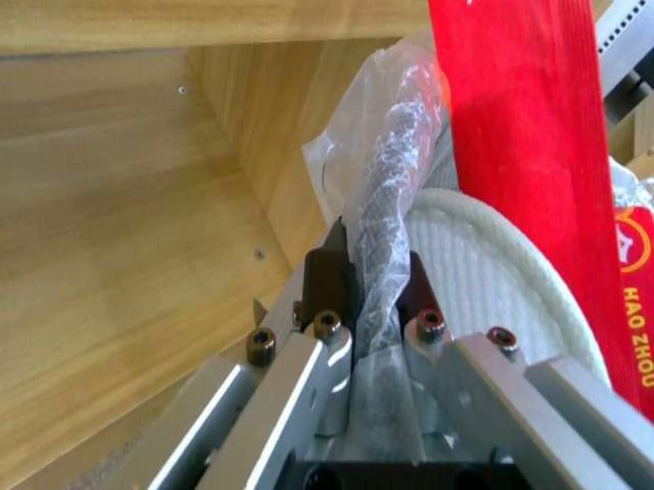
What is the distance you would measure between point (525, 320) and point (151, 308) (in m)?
0.330

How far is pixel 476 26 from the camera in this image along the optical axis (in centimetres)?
17.0

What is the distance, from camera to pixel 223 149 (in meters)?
0.468

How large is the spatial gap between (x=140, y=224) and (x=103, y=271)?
2.21 inches

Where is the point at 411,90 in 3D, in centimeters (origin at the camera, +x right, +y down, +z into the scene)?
(4.0, -5.5, 15.5)

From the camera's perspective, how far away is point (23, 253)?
1.039 feet

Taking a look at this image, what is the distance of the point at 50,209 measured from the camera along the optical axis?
1.126 ft

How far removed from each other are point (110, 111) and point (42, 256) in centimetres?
17.2

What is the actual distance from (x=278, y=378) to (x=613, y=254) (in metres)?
0.162

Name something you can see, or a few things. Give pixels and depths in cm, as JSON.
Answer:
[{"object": "slipper", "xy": [498, 286], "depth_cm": 16.1}]

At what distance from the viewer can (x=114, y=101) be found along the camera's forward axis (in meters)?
0.434

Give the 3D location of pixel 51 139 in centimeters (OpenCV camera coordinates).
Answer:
(-31.5, -9.3, 37.8)

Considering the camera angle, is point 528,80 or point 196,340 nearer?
point 528,80

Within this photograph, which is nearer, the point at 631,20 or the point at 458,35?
the point at 458,35

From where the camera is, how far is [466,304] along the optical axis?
0.529 ft

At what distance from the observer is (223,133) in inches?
19.01

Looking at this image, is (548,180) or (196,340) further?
(196,340)

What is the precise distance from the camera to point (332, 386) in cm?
9.7
